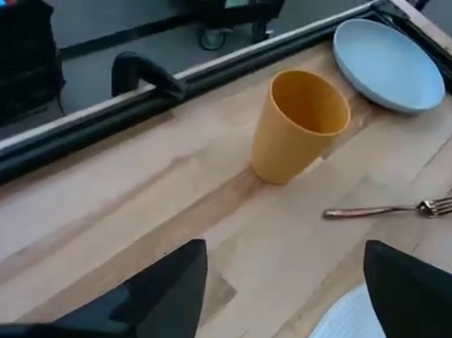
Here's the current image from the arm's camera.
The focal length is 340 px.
Determine the vertical component, in the gripper camera image, of the cup at (301, 101)'s offset from the gripper's pointing line. Tell me briefly. 2.5 cm up in the wrist view.
Estimate depth: the cup at (301, 101). Tell me briefly. Estimated at 34.2 cm.
Which way should I jog the tool to line it up with the fork at (432, 208), left or right? Tell me briefly. Should be right.
need to line the fingers up with the cup at (301, 101), which way, left or right? Tell me briefly. From what I can see, right.
